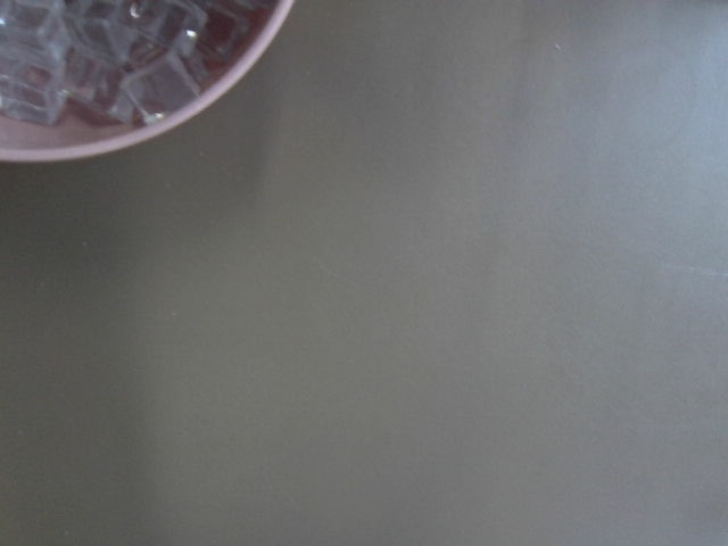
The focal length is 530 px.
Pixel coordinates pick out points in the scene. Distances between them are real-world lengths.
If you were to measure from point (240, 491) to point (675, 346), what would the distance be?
0.995 ft

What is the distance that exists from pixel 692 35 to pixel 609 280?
164 mm

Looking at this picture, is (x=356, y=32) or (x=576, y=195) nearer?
(x=356, y=32)

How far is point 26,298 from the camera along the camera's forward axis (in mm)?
273

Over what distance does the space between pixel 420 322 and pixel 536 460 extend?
0.423 feet

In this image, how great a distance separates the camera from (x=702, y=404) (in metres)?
0.38

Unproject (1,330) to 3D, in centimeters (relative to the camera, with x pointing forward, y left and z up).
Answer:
(27.3, 18.9, -3.1)

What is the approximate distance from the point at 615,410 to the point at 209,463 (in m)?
0.27

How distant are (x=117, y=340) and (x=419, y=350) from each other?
0.17m

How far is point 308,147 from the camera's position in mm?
292

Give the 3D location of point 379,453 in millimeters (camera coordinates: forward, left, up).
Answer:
(328, -9, -113)

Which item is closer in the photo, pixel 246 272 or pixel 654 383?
pixel 246 272

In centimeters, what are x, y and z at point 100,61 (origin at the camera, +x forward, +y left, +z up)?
(22.8, 11.5, 9.1)

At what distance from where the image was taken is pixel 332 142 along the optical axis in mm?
295

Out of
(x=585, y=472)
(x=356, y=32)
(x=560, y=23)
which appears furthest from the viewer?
(x=585, y=472)

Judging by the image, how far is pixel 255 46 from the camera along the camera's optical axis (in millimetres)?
226

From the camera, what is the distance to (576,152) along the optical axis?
327mm

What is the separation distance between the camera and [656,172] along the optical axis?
0.34m

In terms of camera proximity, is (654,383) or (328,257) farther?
(654,383)

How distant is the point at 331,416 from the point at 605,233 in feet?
0.69

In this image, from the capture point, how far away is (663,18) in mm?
327

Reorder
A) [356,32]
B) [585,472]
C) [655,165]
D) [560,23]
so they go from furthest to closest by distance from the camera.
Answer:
[585,472]
[655,165]
[560,23]
[356,32]

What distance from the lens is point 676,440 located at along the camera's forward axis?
0.38 m
